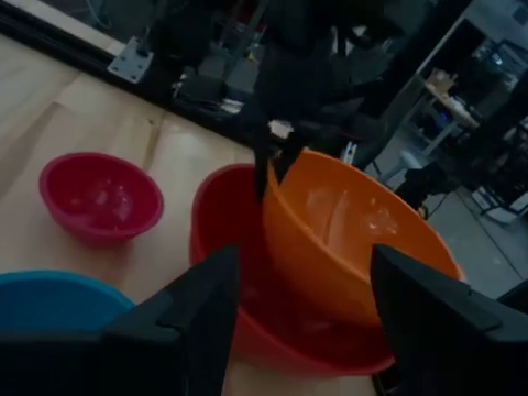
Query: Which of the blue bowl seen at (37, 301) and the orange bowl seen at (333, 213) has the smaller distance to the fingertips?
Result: the blue bowl
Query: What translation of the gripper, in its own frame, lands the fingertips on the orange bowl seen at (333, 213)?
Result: right by 5.0 cm, down by 10.0 cm, forward by 28.9 cm
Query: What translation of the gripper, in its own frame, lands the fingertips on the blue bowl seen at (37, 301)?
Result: left by 19.1 cm, down by 10.4 cm, forward by 12.4 cm
